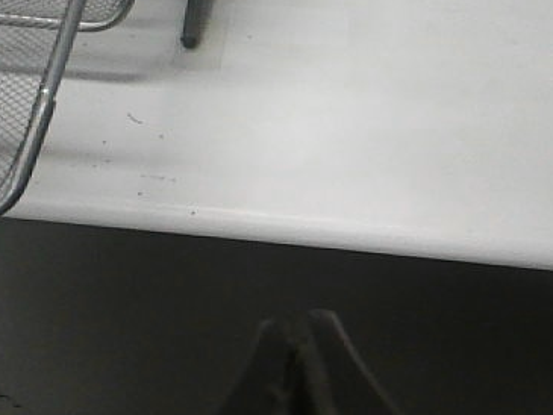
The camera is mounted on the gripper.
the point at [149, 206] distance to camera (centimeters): 40.5
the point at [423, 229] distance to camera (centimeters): 39.1
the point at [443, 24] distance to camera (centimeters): 44.9
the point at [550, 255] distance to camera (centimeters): 38.3
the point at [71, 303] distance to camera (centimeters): 112.0
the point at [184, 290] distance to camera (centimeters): 106.8
